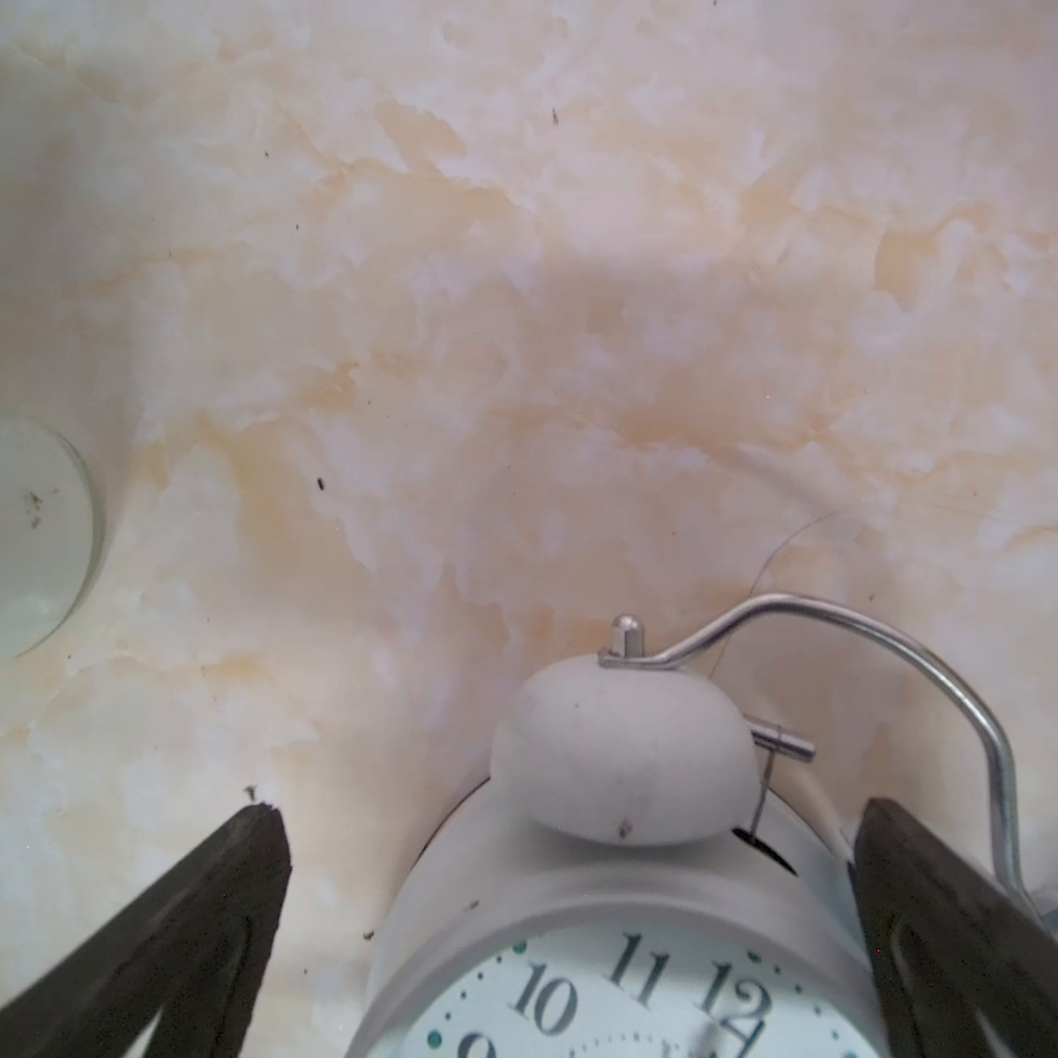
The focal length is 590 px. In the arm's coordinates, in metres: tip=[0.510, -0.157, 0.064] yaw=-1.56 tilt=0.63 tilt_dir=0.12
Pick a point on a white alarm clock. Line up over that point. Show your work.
White alarm clock: at (620, 972)
Spot straight below the gripper: (575, 763)
Offset right in the picture ≈ 0.010 m
Offset up in the picture ≈ -0.014 m
Picture right, in the arm's axes = (cos(yaw), sin(yaw)) = (cos(-1.56), sin(-1.56)) = (0.011, -1.000)
Picture up, in the arm's axes = (-sin(yaw), cos(yaw)) = (1.000, 0.011)
Move = offset right * picture right + offset up * picture up = 0.010 * (0.011, -1.000) + (-0.014) * (1.000, 0.011) = (-0.014, -0.010) m
Target = tip + move = (0.510, -0.157) + (-0.014, -0.010) = (0.496, -0.167) m
Distance to move = sqrt((-0.014)^2 + (-0.010)^2) = 0.017 m
Lined up before the move (within 0.02 m)? 0.017 < 0.02, so yes
